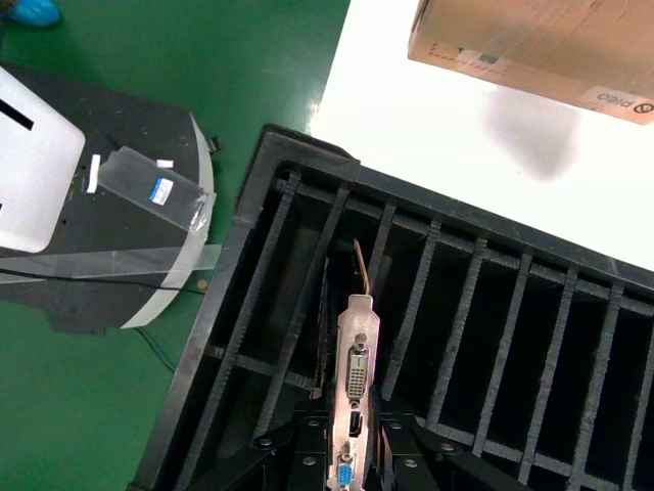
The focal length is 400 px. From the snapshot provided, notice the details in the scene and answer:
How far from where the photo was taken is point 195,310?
1064mm

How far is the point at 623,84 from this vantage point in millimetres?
427

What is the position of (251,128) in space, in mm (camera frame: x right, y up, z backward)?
(-216, 335, -1119)

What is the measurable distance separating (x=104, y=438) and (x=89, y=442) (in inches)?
1.51

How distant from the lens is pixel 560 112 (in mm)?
483

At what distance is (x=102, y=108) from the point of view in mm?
862

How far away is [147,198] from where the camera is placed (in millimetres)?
846

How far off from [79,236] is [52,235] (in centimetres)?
5.3

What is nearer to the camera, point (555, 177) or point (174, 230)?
point (555, 177)

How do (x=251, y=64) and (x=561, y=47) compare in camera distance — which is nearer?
(x=561, y=47)

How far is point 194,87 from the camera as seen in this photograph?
3.673 feet

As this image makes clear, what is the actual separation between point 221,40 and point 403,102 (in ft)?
2.93

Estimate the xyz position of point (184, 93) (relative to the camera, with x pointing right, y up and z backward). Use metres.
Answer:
(-0.405, 0.433, -1.115)

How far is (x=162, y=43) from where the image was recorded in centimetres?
112.8

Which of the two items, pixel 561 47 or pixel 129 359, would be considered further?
pixel 129 359

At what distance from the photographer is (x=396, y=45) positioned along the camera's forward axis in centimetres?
47.7

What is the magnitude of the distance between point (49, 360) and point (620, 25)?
128.2cm

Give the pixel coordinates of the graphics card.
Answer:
(358, 380)
